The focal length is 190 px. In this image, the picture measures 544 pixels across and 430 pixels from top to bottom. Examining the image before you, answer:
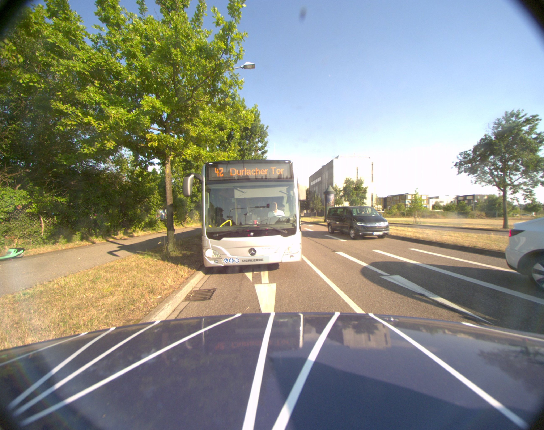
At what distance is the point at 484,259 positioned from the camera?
624 centimetres

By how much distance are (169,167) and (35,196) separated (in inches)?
197

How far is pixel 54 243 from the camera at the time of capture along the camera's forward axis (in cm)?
750

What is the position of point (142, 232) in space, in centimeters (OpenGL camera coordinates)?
(-888, -108, -1302)

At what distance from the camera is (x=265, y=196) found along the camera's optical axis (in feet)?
16.0

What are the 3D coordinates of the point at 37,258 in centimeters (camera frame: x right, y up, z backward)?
(-784, -139, -637)

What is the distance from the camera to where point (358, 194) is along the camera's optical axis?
1842 inches

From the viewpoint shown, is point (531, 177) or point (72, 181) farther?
point (531, 177)

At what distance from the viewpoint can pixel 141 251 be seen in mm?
8057

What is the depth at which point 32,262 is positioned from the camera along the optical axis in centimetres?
597

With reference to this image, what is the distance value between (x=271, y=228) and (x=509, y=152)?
86.3 feet

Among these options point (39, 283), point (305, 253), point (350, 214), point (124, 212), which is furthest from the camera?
point (350, 214)

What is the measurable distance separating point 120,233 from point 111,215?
111 centimetres

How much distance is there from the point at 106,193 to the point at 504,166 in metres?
31.6

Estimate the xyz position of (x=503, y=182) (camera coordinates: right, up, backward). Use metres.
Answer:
(21.56, 3.20, -17.88)

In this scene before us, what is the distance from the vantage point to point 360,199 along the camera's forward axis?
46018 millimetres

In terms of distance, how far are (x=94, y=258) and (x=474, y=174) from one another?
32533mm

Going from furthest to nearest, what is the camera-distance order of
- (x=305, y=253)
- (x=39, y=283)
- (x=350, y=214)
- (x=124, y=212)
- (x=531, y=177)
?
(x=531, y=177), (x=350, y=214), (x=124, y=212), (x=305, y=253), (x=39, y=283)

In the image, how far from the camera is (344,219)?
11314 mm

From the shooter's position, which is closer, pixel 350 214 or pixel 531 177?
pixel 350 214

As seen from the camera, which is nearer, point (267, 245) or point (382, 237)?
point (267, 245)

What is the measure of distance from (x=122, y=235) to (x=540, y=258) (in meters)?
15.6

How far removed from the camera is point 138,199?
12.9 meters
